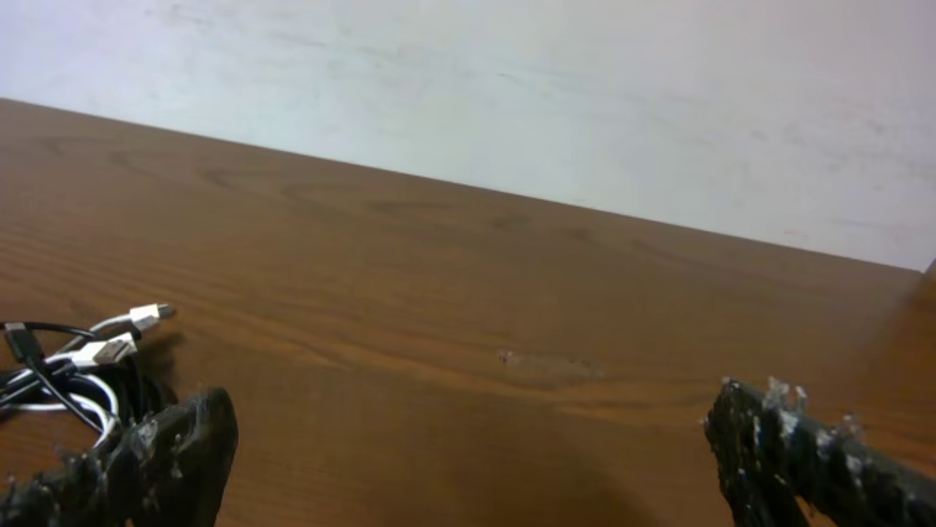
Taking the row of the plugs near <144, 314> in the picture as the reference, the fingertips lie below it.
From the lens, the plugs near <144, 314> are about 32.2cm away.
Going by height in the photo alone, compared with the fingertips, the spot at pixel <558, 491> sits lower.
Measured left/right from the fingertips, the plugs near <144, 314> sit 22.0cm to the left.
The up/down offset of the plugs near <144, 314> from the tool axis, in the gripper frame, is 9.5cm down.
